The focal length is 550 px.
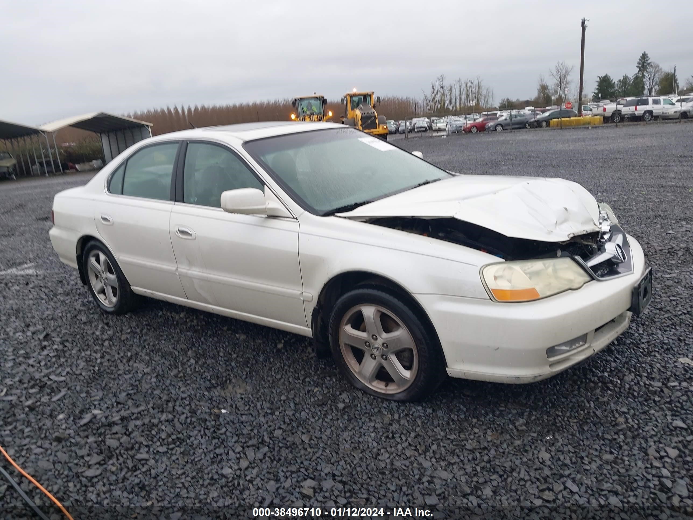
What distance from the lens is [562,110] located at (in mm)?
37375

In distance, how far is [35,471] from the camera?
266 cm

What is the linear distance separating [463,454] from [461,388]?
1.82 ft

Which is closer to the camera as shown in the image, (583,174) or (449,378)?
(449,378)

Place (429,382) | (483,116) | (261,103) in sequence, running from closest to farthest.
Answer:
(429,382) → (483,116) → (261,103)

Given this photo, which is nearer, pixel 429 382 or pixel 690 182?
pixel 429 382

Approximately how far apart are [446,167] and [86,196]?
11735 mm

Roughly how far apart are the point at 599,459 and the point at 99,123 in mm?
29365

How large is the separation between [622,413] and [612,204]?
5.86 meters

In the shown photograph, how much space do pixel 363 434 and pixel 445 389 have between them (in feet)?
1.89

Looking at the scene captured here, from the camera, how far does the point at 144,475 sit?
2.57 m

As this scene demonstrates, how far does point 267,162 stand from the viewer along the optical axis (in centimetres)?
350

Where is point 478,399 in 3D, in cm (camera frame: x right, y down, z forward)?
(70, 74, 293)

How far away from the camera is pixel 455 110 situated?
7319cm

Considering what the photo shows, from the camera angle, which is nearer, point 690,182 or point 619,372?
point 619,372

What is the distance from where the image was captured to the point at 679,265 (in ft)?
15.4

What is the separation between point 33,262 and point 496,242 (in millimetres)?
6233

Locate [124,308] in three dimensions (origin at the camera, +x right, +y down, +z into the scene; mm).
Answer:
(-1811, 399, 4508)

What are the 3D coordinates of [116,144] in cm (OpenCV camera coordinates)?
(-1264, -634, 3031)

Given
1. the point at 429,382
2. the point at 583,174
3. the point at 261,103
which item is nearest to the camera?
the point at 429,382

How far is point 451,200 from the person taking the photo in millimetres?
2979

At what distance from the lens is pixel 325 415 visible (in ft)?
9.61

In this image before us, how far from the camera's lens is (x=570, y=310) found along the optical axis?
253 cm
